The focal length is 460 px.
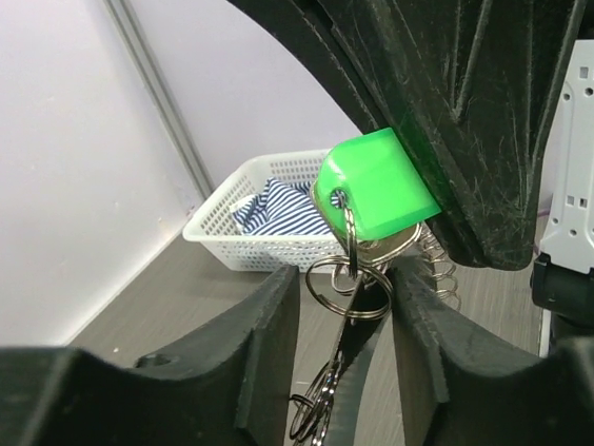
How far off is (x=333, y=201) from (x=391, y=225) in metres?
0.01

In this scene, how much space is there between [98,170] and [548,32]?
868mm

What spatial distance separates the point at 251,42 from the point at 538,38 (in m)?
0.77

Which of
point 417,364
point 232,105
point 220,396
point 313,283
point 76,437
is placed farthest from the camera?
point 232,105

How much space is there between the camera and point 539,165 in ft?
0.32

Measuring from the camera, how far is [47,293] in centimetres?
79.5

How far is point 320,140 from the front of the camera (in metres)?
0.87

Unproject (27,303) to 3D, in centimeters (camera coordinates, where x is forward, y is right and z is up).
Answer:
(77.1, -42.3, -12.7)

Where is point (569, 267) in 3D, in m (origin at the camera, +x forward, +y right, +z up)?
(0.383, 0.245, -0.040)

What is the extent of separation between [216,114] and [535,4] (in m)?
0.88

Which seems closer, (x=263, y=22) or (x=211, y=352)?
(x=211, y=352)

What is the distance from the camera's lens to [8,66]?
28.81 inches

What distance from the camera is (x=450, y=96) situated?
92 mm

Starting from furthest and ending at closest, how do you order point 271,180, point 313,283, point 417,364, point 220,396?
point 271,180, point 313,283, point 417,364, point 220,396

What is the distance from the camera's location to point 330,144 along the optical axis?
86.2cm

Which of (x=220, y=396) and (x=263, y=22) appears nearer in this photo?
(x=220, y=396)

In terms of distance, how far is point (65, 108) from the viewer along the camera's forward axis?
2.653ft

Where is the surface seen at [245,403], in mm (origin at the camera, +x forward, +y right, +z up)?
(77, -8, -30)

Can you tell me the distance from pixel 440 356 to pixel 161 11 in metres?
0.91

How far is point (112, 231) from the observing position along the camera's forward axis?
89.0 cm

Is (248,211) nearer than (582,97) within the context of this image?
No

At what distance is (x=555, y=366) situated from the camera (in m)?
0.04

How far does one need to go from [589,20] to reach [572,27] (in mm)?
266
